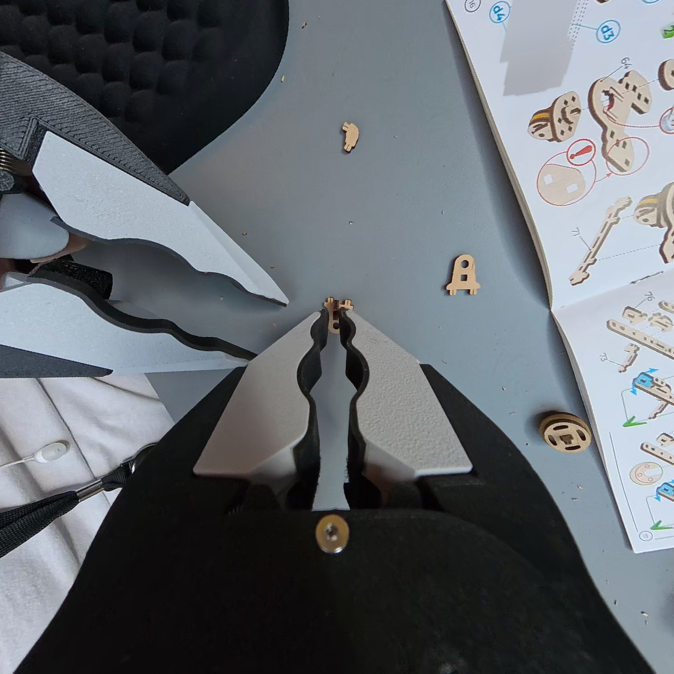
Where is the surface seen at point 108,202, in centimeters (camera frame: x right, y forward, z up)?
(-7.8, 9.7, 4.6)

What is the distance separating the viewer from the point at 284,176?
0.153 meters

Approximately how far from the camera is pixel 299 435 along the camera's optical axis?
72mm

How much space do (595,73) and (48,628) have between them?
0.743ft

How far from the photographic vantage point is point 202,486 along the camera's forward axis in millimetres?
62

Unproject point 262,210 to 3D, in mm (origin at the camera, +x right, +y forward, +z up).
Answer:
(-42, 159, 71)

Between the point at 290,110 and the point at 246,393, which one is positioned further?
the point at 290,110

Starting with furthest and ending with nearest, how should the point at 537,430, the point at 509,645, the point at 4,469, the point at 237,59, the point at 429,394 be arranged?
the point at 4,469 → the point at 537,430 → the point at 237,59 → the point at 429,394 → the point at 509,645

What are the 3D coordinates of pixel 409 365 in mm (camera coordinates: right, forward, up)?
(25, 96, -10)

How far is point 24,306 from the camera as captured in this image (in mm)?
94

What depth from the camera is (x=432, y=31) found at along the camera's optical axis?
12.8cm

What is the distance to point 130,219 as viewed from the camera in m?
0.101

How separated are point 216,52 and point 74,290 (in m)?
0.122

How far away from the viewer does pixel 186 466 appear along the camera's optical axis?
65 millimetres

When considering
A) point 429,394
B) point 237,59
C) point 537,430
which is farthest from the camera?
point 537,430

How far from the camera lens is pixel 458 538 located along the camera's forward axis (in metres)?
0.049

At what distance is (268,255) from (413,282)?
3.30 inches

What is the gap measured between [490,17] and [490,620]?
200mm

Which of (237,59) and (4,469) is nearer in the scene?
(237,59)

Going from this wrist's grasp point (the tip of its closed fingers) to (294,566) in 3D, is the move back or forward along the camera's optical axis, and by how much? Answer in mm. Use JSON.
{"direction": "back", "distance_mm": 107}

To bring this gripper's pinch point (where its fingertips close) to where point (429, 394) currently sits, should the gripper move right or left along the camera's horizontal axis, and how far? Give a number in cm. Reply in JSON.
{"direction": "right", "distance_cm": 2.9}

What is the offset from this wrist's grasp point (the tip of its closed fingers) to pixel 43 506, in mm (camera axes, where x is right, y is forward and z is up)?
(-195, 36, -127)

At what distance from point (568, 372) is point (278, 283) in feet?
0.546

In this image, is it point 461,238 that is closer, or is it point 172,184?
point 172,184

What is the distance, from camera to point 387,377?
0.091 m

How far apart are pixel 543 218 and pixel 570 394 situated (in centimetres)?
9.4

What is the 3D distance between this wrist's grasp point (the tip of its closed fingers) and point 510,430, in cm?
12.1
